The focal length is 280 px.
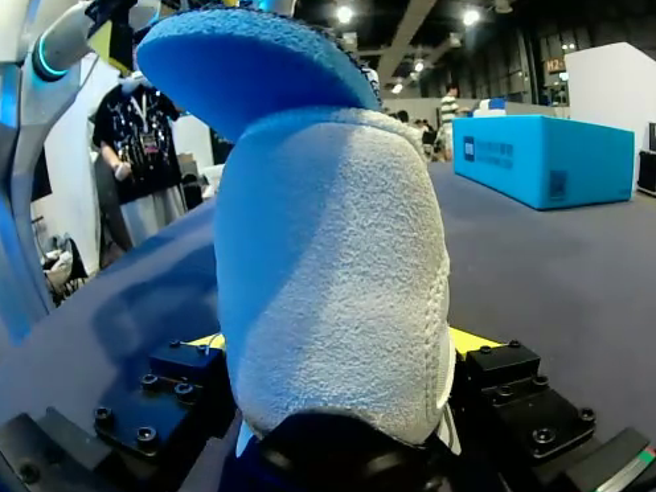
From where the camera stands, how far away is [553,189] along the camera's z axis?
306 mm

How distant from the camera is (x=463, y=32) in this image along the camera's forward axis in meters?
4.758

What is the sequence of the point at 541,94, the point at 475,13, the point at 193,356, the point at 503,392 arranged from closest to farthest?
the point at 503,392
the point at 193,356
the point at 475,13
the point at 541,94

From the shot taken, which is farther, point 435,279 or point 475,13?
point 475,13

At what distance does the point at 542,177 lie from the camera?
0.304 meters

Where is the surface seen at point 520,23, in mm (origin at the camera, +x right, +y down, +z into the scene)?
(4333, -5034, 3611)

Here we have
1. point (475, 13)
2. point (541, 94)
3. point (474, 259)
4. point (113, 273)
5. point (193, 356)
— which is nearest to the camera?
point (193, 356)

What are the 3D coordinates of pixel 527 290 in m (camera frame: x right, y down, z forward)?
(0.153, 0.038, 0.174)

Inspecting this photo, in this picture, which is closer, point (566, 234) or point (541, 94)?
point (566, 234)

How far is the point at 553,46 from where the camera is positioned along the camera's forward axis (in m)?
3.215

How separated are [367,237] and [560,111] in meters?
6.583

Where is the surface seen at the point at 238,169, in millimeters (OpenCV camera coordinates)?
(-24, -20, 69)

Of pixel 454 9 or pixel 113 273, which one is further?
pixel 454 9

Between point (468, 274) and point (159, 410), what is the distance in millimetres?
229

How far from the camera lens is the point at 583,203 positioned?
309 mm

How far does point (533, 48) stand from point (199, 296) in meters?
7.458

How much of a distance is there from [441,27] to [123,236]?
7.315m

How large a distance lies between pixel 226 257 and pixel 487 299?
18.3cm

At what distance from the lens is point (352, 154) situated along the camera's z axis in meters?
0.063

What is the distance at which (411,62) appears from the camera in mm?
5540

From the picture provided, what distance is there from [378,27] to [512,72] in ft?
10.953

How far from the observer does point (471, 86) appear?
5.363 metres

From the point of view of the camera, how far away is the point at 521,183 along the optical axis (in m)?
0.354
